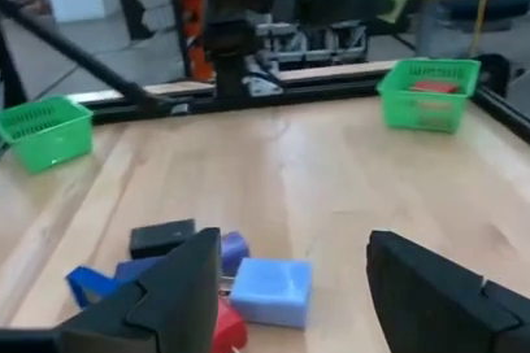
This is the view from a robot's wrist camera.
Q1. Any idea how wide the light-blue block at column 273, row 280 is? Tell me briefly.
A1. That'd be about 2.2 in.

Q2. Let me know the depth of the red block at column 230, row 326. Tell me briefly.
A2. The camera is 11.1 in from the red block at column 230, row 326.

